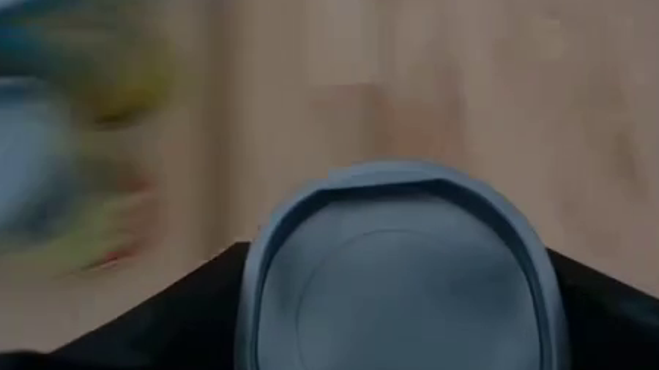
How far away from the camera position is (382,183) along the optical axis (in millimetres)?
94

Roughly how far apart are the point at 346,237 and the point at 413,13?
10.10 inches

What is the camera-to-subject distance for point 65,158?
0.201 m

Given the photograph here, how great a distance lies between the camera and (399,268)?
92 mm

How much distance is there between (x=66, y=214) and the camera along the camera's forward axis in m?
0.201

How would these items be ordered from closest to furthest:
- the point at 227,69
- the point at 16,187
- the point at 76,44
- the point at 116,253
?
1. the point at 16,187
2. the point at 76,44
3. the point at 116,253
4. the point at 227,69

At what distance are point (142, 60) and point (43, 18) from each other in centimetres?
7.1

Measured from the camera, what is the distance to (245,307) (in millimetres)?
87

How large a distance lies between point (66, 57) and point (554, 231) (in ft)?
0.838

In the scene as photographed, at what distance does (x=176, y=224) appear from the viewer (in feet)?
0.852

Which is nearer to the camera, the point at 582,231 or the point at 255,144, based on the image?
the point at 582,231

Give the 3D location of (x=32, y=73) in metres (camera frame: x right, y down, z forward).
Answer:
(-0.128, -0.048, 0.211)

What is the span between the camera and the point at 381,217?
0.312ft

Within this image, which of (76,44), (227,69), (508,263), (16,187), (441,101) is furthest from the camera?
(227,69)

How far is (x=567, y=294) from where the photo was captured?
81 millimetres

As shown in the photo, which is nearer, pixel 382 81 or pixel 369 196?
pixel 369 196

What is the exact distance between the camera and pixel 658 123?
26.1 cm

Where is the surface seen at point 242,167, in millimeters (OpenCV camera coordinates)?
(-52, -11, 289)

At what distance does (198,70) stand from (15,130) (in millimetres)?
159

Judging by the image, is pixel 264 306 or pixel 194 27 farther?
pixel 194 27

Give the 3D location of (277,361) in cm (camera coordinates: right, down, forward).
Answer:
(-1.0, 3.4, 9.1)

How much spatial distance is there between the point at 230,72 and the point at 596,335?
0.282 meters

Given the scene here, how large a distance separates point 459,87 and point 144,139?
187 mm
